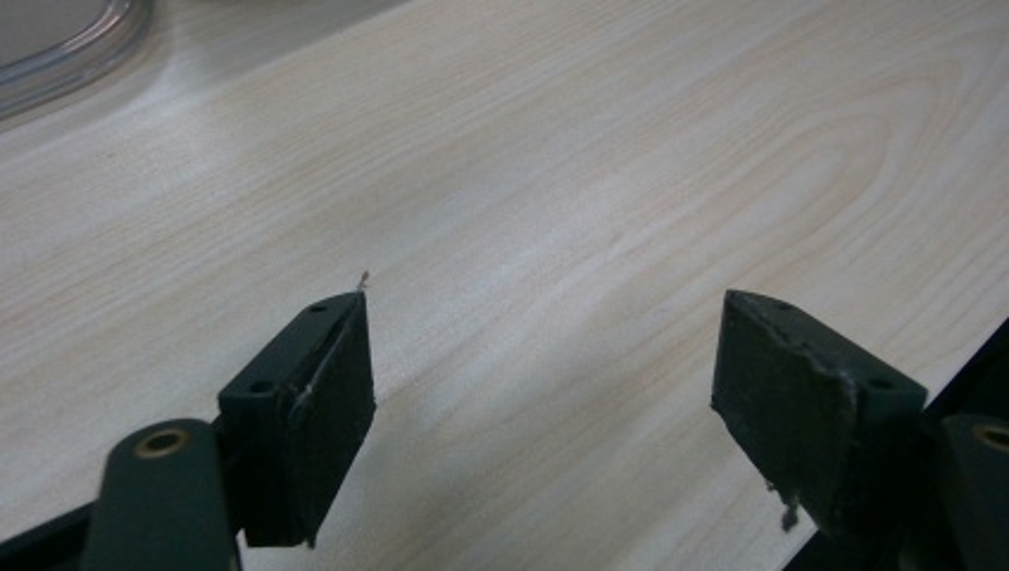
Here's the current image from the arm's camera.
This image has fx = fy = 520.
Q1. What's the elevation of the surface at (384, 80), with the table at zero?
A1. Its height is 0.0 in.

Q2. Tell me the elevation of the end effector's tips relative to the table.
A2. The drop is 0.7 in.

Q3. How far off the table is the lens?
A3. It's 4.9 in up.

